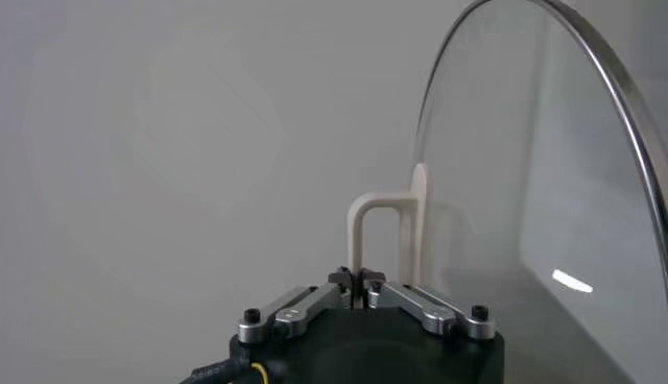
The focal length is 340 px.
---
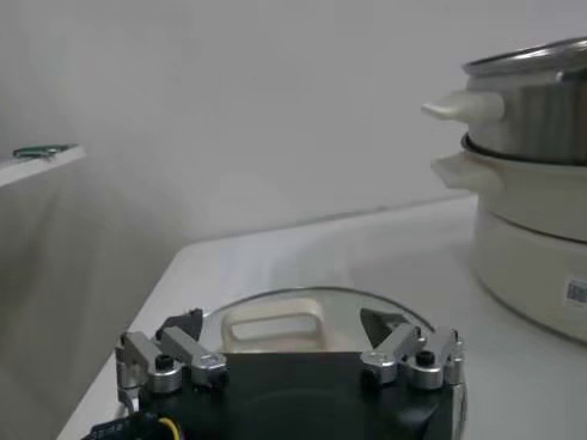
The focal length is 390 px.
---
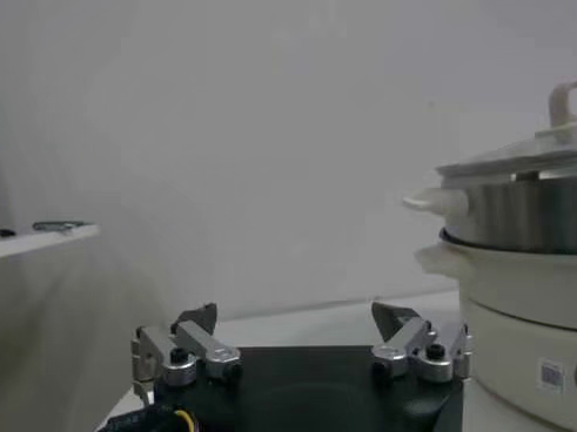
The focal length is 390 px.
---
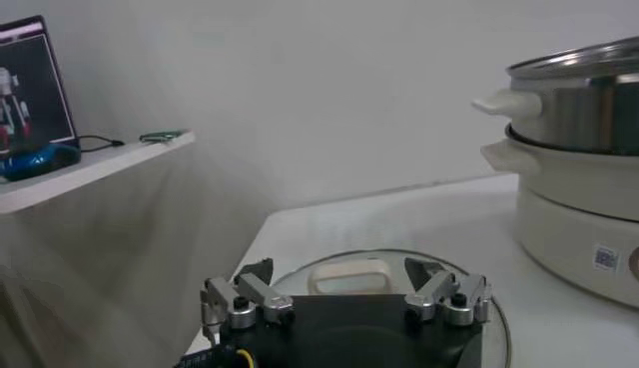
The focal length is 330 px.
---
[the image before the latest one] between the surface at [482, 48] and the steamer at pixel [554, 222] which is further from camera The surface at [482, 48].
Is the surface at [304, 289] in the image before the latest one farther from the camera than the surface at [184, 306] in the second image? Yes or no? Yes.
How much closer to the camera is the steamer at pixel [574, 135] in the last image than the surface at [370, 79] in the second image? 13.5 inches.
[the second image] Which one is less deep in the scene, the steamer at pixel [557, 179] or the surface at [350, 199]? The steamer at pixel [557, 179].
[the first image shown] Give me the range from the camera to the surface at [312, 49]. 20.8 inches.
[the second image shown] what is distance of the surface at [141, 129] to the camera 25.6 inches.
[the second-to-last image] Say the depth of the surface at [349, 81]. 26.2 inches.
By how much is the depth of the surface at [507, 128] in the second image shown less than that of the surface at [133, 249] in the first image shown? 13.3 inches.
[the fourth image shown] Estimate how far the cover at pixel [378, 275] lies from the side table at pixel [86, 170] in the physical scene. 13.4 inches.
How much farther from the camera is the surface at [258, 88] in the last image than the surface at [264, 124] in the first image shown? 3.9 inches.
